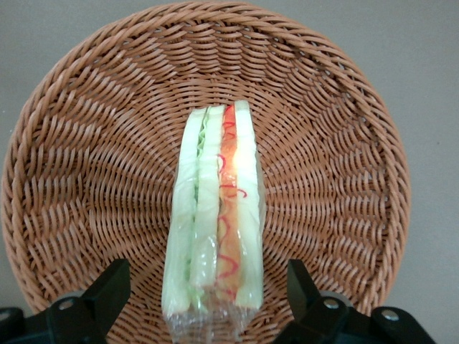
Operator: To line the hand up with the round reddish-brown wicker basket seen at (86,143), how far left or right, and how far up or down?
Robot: Left by 4.2 inches, up by 2.6 inches
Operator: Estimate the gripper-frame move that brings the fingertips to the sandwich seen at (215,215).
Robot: Right by 0.1 inches, up by 1.3 inches, back by 0.4 inches
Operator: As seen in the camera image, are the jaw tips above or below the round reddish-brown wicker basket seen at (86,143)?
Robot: Below
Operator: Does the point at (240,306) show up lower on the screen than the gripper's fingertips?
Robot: Yes
